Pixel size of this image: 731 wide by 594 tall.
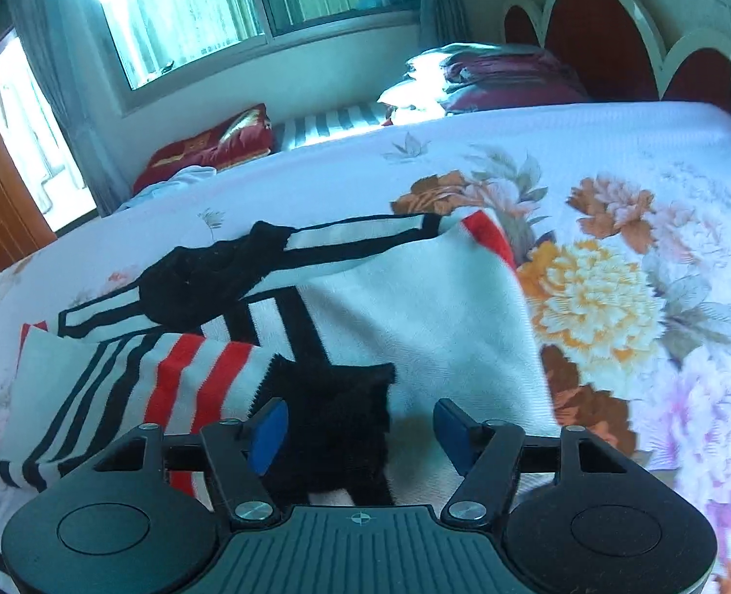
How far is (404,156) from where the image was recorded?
0.389 meters

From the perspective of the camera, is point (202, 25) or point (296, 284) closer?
point (296, 284)

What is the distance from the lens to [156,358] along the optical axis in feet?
0.681

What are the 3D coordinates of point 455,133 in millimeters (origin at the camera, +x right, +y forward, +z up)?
(112, 413, 205)

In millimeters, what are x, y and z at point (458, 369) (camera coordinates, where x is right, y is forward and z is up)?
(46, 175, -35)

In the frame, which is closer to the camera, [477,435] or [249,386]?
[477,435]

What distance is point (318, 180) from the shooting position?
386mm

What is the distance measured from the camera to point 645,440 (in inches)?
5.32

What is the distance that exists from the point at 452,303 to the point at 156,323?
236 mm

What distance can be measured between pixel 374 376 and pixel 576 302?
0.458ft

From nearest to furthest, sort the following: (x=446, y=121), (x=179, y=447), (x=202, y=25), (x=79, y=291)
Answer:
(x=179, y=447), (x=79, y=291), (x=446, y=121), (x=202, y=25)

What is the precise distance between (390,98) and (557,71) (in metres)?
0.596

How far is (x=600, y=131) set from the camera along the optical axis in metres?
0.359

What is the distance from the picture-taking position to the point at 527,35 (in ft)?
3.991

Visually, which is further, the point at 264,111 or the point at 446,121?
the point at 264,111

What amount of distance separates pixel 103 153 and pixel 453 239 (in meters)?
2.076

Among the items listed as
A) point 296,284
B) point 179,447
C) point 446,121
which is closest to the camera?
point 179,447

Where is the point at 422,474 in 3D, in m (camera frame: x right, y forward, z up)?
(0.025, 0.145, -0.077)

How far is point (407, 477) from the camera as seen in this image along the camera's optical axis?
14.5 cm

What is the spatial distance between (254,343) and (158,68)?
2.096 meters

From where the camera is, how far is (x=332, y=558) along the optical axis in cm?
4.4

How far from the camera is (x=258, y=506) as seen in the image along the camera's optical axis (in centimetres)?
5.5

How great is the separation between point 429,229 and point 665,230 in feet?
0.701
